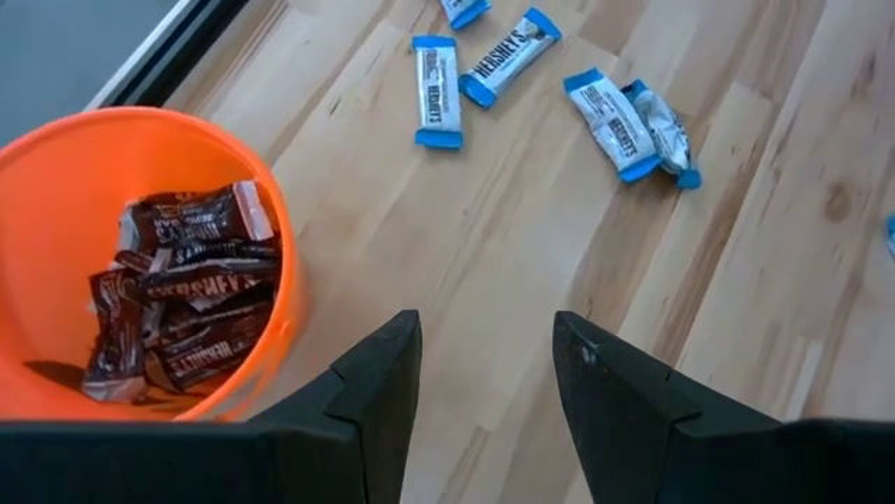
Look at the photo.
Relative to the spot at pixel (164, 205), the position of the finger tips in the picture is lower.
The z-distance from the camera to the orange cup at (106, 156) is 22.1cm.
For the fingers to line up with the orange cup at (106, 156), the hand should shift 18.0cm left.
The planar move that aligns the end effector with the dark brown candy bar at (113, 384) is 17.5cm left and 7.8cm down.
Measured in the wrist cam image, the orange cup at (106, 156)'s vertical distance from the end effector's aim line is 2.6cm up.
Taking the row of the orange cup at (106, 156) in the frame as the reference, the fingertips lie below it.
